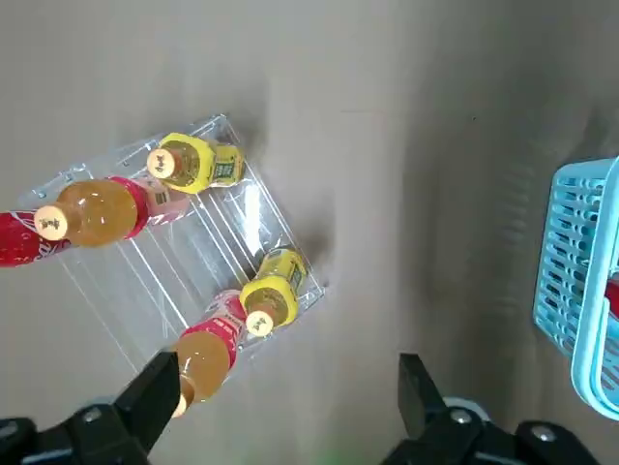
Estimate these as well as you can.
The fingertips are 437 millimeters off the tabletop.
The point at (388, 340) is 0 millimeters above the tabletop.
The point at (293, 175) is 0 millimeters above the tabletop.
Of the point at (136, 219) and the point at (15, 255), the point at (15, 255) is higher.
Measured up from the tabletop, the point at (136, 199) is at 210 millimeters.
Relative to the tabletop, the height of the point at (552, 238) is 30 millimeters.
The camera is 579 millimeters above the tabletop.
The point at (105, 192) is 242 millimeters above the tabletop.
